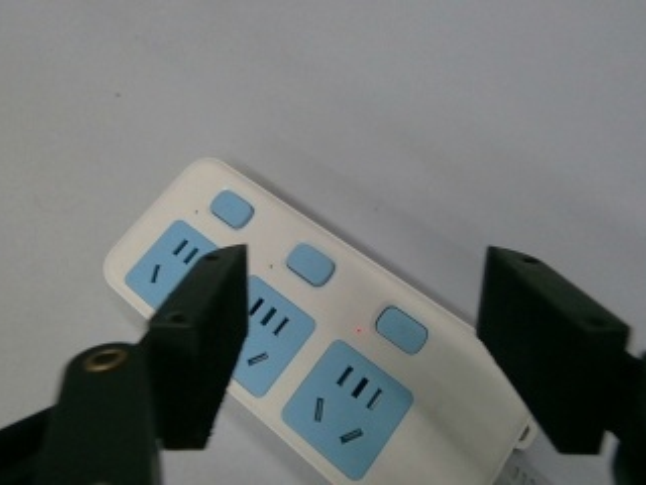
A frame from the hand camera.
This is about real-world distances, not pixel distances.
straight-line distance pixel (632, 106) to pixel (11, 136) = 330 mm
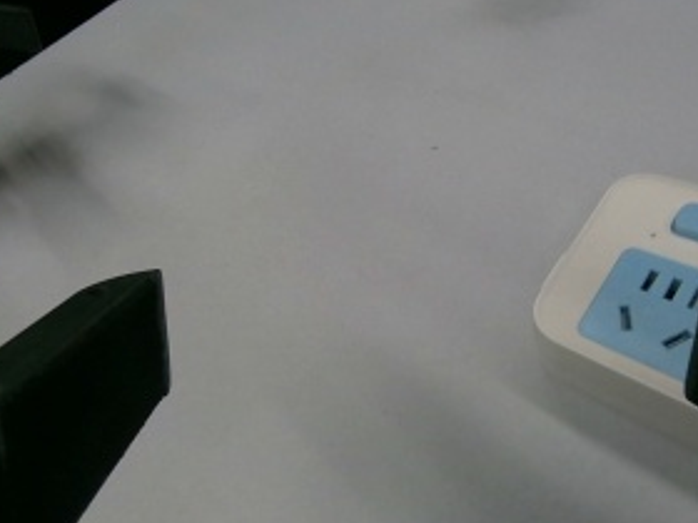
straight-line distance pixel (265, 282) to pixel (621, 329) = 150 mm
